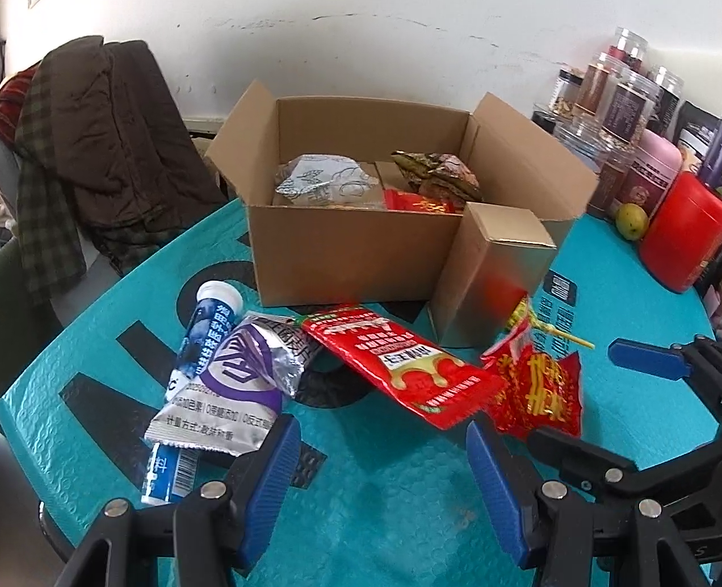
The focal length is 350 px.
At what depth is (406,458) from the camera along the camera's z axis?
18.1cm

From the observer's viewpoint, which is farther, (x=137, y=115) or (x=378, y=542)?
(x=137, y=115)

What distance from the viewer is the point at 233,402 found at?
0.482ft

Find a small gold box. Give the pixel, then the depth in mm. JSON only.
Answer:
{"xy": [490, 280], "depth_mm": 188}

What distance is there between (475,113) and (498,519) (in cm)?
42.1

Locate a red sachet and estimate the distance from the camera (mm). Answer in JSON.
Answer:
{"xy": [410, 366], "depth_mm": 169}

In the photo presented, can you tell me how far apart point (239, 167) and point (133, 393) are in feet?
0.514

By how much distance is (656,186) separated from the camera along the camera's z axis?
14.14 inches

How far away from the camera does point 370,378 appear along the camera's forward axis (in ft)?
0.530

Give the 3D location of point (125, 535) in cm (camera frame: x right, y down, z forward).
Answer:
(-5.3, 5.1, 4.9)

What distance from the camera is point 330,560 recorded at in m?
0.138

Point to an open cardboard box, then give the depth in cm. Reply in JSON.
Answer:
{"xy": [347, 252], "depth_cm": 21.6}

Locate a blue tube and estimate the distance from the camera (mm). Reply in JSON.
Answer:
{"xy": [200, 343], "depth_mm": 187}

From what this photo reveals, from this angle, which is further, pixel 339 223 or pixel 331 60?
pixel 331 60

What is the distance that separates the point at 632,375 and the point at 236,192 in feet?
1.118

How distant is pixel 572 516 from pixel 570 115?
591 millimetres

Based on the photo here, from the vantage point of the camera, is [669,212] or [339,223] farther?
[669,212]

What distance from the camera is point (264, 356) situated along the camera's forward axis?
183 millimetres

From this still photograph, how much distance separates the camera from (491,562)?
0.454 ft

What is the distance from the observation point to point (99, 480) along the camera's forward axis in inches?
5.44

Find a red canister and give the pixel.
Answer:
(684,235)

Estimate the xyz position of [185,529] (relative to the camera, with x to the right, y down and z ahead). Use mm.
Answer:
(-38, 48, 55)
